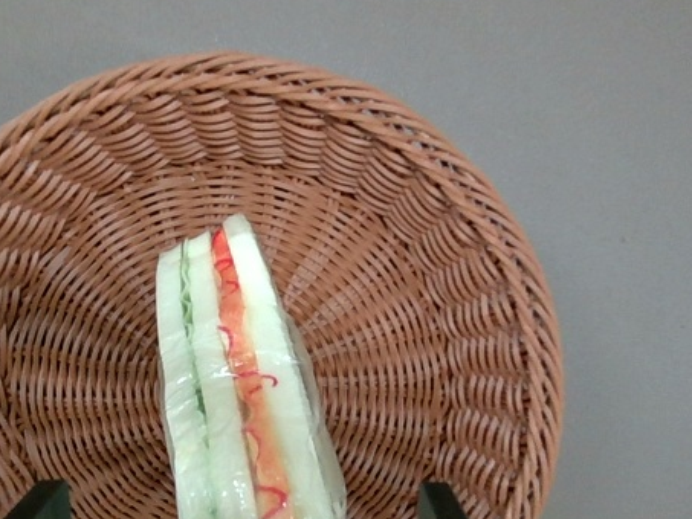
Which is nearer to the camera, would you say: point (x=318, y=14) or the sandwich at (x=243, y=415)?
sandwich at (x=243, y=415)

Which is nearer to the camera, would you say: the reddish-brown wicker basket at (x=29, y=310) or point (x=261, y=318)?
point (x=261, y=318)

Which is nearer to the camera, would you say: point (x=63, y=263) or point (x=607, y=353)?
point (x=63, y=263)

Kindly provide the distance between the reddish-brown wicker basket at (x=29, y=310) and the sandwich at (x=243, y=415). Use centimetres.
14.8

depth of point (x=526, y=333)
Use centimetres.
25.2

